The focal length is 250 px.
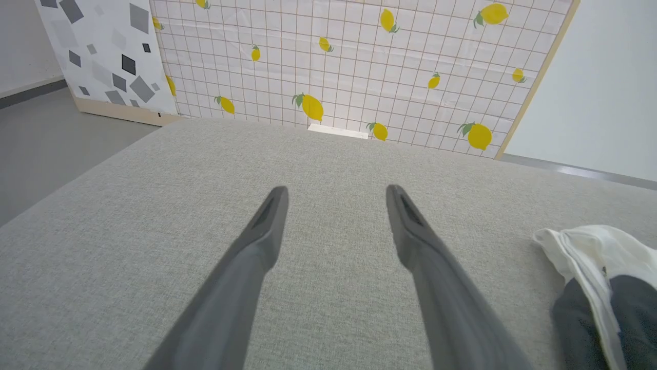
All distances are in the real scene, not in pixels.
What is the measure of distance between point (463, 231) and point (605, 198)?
264 mm

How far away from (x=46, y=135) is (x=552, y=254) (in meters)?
1.638

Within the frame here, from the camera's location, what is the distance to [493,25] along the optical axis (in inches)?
27.14

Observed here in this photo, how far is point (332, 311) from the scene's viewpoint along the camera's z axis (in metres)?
0.183

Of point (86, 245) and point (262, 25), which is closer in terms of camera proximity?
point (86, 245)

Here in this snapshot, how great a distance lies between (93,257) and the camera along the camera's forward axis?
0.206 m

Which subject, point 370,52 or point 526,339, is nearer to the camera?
point 526,339

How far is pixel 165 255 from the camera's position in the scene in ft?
0.698

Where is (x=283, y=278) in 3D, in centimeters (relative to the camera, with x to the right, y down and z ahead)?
(-3.5, 8.2, 20.2)

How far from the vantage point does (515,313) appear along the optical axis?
188 millimetres

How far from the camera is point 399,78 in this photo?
82.0 cm

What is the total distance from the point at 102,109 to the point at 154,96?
34.5cm

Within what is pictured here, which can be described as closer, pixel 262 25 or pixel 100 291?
pixel 100 291

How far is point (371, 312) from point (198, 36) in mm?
1017

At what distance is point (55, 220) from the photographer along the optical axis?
237 millimetres

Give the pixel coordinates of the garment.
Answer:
(591, 247)

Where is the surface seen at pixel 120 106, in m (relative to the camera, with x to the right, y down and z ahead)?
(-0.936, -0.317, 1.116)

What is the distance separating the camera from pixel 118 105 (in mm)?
1115
